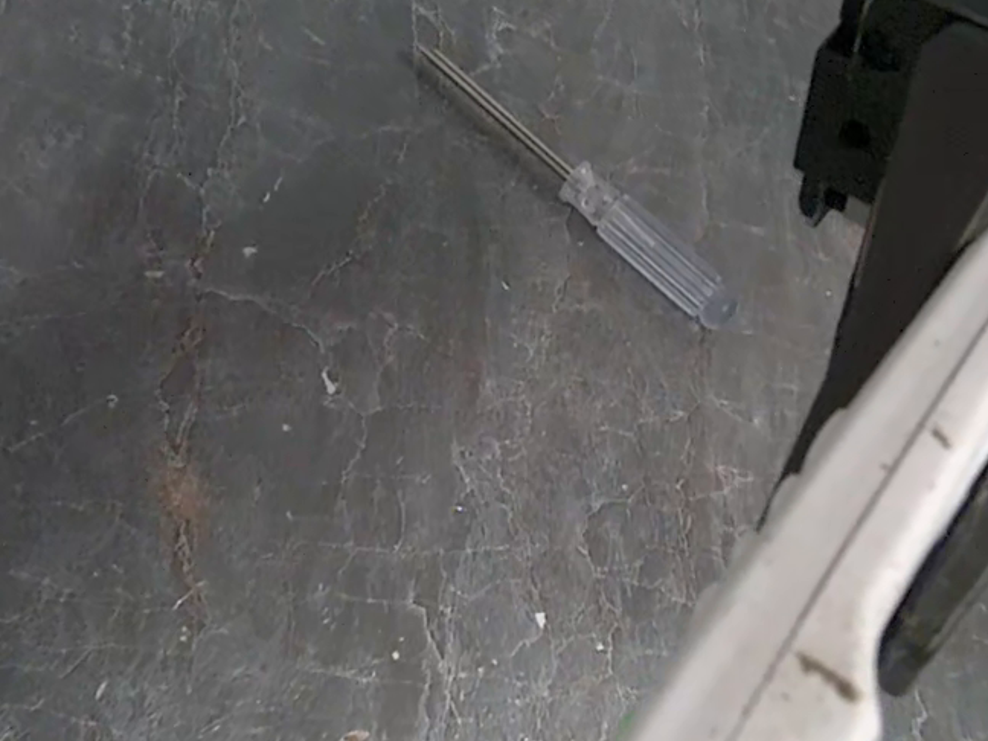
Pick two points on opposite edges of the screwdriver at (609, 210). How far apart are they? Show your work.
True size ≈ 14.4 cm
Edge pixels: (426, 46), (730, 319)
Size in the image = √((730 − 426)² + (319 − 46)²) = 409 px
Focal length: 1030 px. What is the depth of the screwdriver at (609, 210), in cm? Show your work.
Depth = focal length × true size ÷ size in the image = 1030 × 14.4 ÷ 409 = 36.3 cm
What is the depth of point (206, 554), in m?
0.287
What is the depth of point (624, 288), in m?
0.371
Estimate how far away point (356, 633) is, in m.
0.295
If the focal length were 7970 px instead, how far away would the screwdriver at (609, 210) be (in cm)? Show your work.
Depth = focal length × true size ÷ size in the image = 7970 × 14.4 ÷ 409 = 280.6 cm
